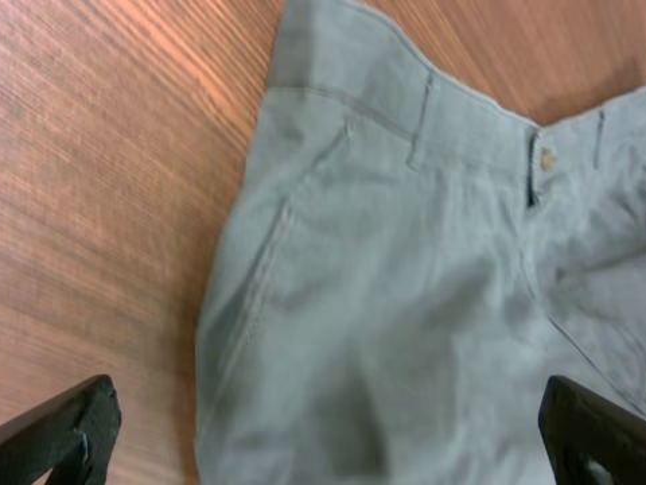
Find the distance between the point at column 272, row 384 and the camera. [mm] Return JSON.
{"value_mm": 195}

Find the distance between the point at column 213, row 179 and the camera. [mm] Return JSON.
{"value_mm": 171}

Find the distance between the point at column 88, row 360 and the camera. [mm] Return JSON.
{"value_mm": 152}

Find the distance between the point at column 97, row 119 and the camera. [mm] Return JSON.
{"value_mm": 146}

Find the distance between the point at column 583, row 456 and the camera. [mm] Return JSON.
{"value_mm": 80}

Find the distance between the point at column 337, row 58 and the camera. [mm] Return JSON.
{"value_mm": 199}

